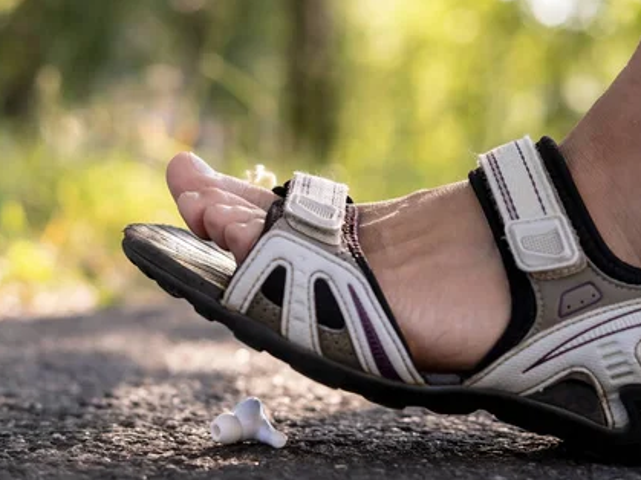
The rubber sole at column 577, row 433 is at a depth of 56cm.
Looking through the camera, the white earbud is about 58cm away.
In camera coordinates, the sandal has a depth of 55cm.
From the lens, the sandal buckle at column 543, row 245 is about 55cm away.
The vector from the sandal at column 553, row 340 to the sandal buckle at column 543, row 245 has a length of 4cm.
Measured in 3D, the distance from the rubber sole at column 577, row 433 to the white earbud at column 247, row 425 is 13cm.
